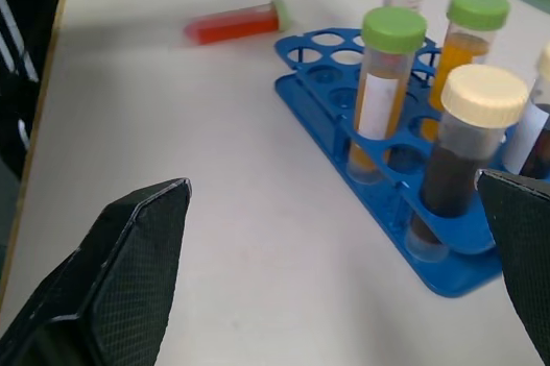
When the cream cap at (x=483, y=95) and the green cap at (x=392, y=29) are slid together sideways, which edge of the cream cap at (x=483, y=95) makes contact, right or left?
Answer: left
The gripper is over the green cap at (x=392, y=29) and must go to the cream cap at (x=483, y=95). Which way across the image should it move, left or right?
Answer: right
Cropping away the lower part of the picture bit by bit, which of the cream cap at (x=483, y=95) or the green cap at (x=392, y=29) is the last to remain?
Answer: the green cap
